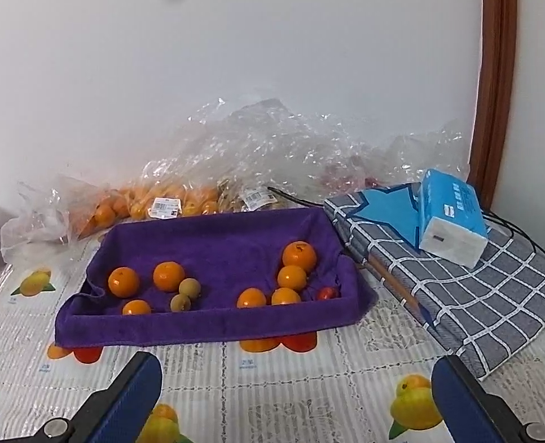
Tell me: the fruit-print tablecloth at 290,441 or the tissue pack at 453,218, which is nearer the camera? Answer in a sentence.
The nearer one is the fruit-print tablecloth.
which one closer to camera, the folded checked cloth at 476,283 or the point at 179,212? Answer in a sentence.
It's the folded checked cloth at 476,283.
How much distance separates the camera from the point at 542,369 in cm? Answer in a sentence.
It's about 26.6cm away.
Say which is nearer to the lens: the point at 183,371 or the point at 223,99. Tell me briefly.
The point at 183,371, by the look of it.
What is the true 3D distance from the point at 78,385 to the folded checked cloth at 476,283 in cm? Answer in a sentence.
My estimate is 48.8cm.
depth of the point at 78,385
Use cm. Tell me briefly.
Roughly 29.6cm from the viewpoint.
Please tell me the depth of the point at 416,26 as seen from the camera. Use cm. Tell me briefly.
Maybe 55.3cm.
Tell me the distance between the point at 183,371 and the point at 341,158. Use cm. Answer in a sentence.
I'd say 45.0cm.
